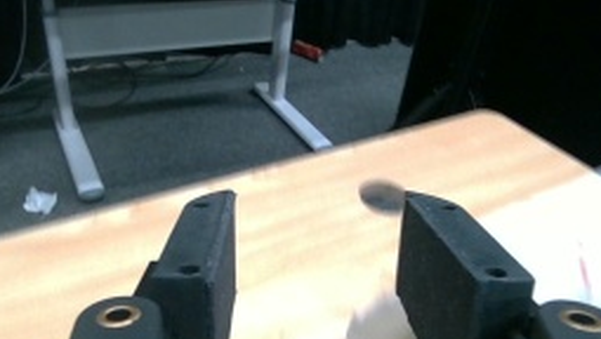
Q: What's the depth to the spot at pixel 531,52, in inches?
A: 54.9 in.
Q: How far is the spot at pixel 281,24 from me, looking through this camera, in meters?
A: 1.752 m from the camera.
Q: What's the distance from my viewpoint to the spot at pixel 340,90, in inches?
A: Approximately 83.8 in.
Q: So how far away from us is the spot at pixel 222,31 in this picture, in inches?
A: 67.2 in from the camera.
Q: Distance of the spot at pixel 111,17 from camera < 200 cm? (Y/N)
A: Y
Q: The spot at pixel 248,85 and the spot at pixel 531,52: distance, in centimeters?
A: About 102.9 cm, straight-line.
